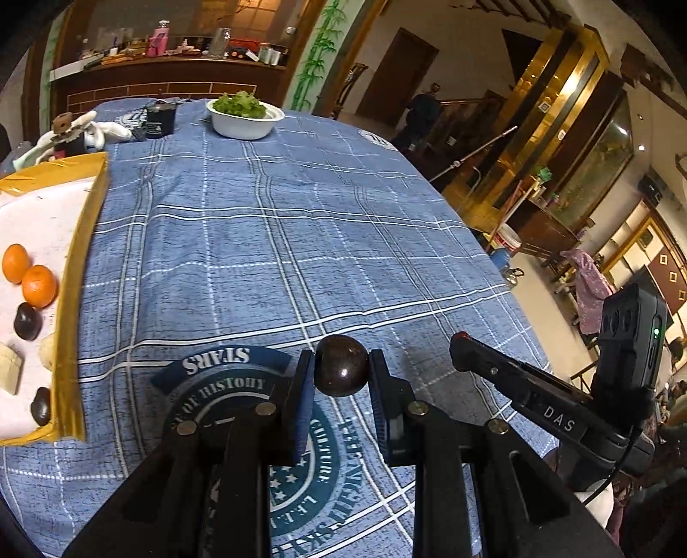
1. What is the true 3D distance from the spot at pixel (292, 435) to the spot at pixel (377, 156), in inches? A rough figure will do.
Straight line: 24 inches.
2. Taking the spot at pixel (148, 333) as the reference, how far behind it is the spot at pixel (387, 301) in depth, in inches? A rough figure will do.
The gap is 5 inches.
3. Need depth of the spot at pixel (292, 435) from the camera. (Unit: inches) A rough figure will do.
3 inches, roughly.
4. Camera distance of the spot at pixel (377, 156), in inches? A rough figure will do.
Depth: 22 inches.
